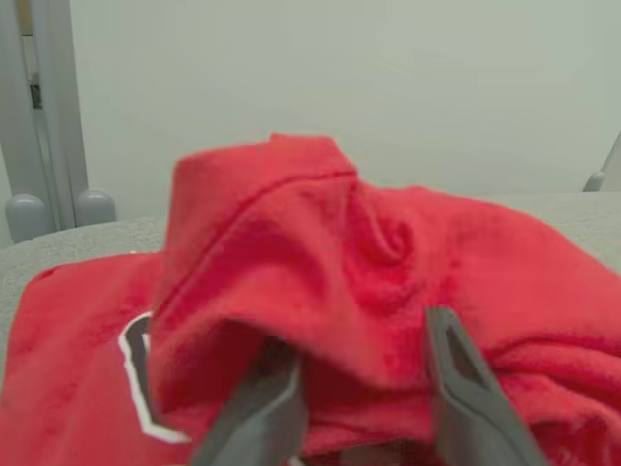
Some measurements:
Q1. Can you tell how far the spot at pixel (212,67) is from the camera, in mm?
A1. 552mm.

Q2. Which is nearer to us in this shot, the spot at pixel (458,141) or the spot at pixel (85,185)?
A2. The spot at pixel (85,185).

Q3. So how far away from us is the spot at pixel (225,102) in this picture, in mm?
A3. 577mm.

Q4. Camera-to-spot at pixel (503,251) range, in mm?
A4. 135mm.

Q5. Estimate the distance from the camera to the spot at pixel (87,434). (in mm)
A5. 104mm.

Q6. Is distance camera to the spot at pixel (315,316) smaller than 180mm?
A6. Yes.

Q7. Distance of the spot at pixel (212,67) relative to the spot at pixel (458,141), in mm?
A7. 386mm.

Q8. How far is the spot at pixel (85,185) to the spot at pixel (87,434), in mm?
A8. 506mm.

